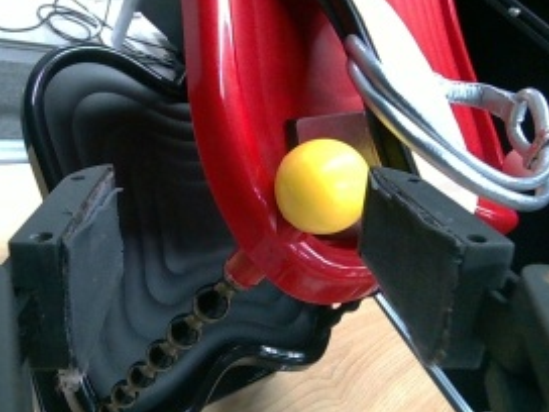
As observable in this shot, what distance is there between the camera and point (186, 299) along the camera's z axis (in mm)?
358

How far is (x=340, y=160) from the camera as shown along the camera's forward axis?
0.467 ft

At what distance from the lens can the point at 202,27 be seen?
162 mm

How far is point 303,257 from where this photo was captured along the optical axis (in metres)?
0.163

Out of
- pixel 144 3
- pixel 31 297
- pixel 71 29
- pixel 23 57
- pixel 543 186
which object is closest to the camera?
pixel 31 297

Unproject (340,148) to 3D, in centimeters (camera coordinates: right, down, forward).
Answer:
(2.0, -1.8, 14.5)

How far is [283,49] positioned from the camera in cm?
19.8

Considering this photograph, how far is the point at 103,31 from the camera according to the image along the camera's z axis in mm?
2006

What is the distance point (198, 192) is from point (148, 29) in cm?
206.1

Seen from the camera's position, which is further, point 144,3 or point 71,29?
point 144,3

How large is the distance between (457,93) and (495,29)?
1088 mm

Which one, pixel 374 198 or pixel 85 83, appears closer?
pixel 374 198

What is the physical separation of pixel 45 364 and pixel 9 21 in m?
2.046

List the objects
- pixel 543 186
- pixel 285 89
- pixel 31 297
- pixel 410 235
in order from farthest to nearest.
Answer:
pixel 285 89
pixel 543 186
pixel 410 235
pixel 31 297

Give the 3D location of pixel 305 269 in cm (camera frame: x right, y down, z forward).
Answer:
(1.1, 2.3, 16.5)

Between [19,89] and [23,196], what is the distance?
1232 millimetres

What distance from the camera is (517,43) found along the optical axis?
110.0 cm

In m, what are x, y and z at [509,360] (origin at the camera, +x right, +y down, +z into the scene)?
(0.036, 0.024, 0.073)

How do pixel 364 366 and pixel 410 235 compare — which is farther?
pixel 364 366

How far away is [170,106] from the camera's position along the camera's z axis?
38.1 centimetres

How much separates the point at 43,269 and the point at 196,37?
120 millimetres

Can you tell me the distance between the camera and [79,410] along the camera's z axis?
271 millimetres

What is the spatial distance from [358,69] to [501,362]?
97 mm
